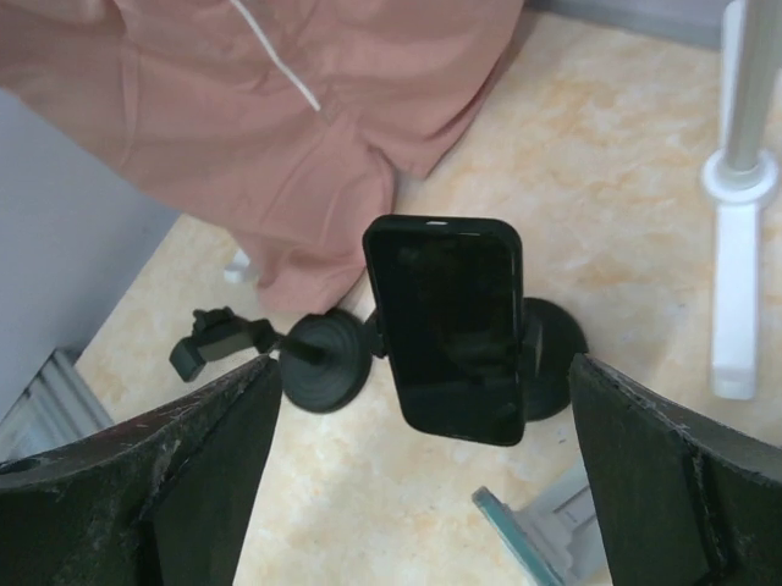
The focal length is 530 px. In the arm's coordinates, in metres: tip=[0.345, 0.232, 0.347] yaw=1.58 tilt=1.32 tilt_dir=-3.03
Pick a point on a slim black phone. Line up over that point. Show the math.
Slim black phone: pixel (444, 261)
Going straight down, the gripper lands at: (582, 479)
Gap right in the picture ≈ -0.020 m
Gap up in the picture ≈ 0.073 m
Picture right, in the arm's axes = (cos(yaw), sin(yaw)) = (cos(1.58), sin(1.58)) = (-0.009, 1.000)
Picture up, in the arm's axes = (-sin(yaw), cos(yaw)) = (-1.000, -0.009)
Move = gap right * picture right + gap up * picture up = -0.020 * (-0.009, 1.000) + 0.073 * (-1.000, -0.009) = (-0.073, -0.021) m
Goal = tip + move = (0.345, 0.232) + (-0.073, -0.021) = (0.272, 0.211) m
Distance to move = sqrt((-0.073)^2 + (-0.021)^2) = 0.076 m
Lined up already (within 0.02 m)? 0.076 >= 0.02, so no
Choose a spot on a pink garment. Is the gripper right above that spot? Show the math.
Pink garment: pixel (148, 73)
Going straight down, the gripper lands at: (582, 479)
Gap right in the picture ≈ -0.287 m
Gap up in the picture ≈ 0.310 m
Picture right, in the arm's axes = (cos(yaw), sin(yaw)) = (cos(1.58), sin(1.58)) = (-0.009, 1.000)
Picture up, in the arm's axes = (-sin(yaw), cos(yaw)) = (-1.000, -0.009)
Move = gap right * picture right + gap up * picture up = -0.287 * (-0.009, 1.000) + 0.310 * (-1.000, -0.009) = (-0.307, -0.290) m
Goal = tip + move = (0.345, 0.232) + (-0.307, -0.290) = (0.038, -0.058) m
Distance to move = sqrt((-0.307)^2 + (-0.290)^2) = 0.422 m
Lined up (within 0.02 m)? 0.422 >= 0.02, so no
